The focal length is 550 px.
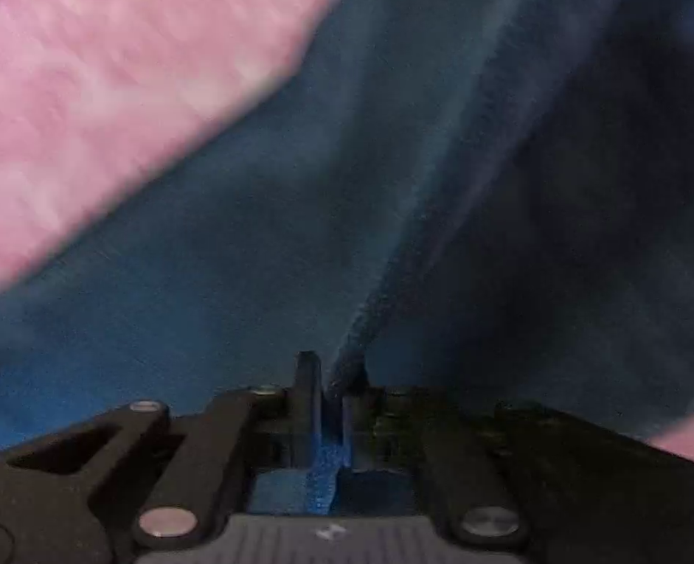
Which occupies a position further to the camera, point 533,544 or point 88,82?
point 88,82

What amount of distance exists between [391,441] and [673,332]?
0.423 feet

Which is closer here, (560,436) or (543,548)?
(543,548)

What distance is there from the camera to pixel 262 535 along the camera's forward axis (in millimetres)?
62

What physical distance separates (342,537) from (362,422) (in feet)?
0.16

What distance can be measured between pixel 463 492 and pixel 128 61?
1.087 ft

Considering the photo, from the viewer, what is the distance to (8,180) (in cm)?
31.5

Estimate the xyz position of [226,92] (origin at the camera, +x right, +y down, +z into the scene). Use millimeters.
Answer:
(-64, -100, 275)

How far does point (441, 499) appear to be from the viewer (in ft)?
0.23

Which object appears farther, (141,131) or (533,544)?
(141,131)

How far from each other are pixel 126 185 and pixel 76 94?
10.1cm

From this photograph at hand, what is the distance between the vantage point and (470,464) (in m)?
0.08

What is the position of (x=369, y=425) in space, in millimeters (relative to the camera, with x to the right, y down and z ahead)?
(5, 29, 109)

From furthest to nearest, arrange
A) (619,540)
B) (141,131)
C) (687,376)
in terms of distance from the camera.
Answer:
1. (141,131)
2. (687,376)
3. (619,540)

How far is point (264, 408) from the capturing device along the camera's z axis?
108 mm

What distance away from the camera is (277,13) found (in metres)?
0.28

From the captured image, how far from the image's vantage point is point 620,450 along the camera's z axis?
8.0 centimetres

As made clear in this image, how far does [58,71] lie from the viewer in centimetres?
33.2

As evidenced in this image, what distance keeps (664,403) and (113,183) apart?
285 mm

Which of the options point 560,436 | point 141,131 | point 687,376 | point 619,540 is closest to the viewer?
point 619,540

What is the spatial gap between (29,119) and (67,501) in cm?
35.1

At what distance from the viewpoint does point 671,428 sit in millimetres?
166

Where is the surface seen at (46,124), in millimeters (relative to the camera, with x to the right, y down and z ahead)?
(-202, -103, 318)
